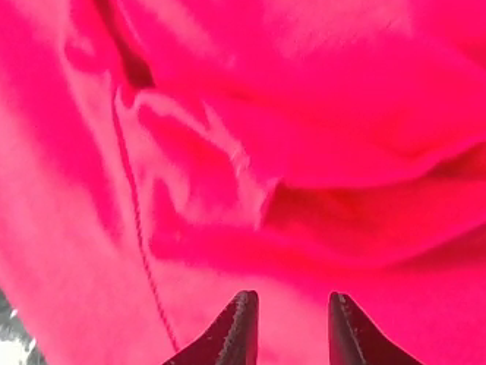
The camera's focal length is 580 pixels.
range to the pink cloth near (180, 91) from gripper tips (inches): 2.9
